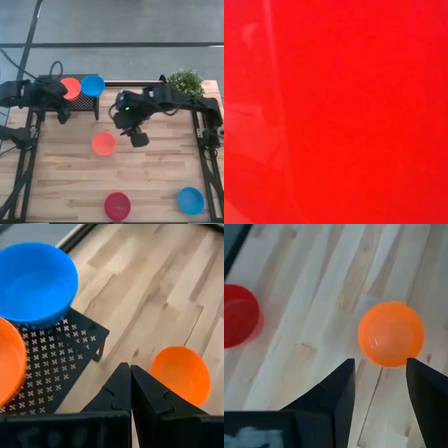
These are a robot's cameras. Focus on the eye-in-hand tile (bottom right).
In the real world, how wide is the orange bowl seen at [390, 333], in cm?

For the orange bowl seen at [390, 333], the width is 12.7 centimetres.

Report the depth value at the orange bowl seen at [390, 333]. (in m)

The depth of the orange bowl seen at [390, 333] is 0.407 metres.

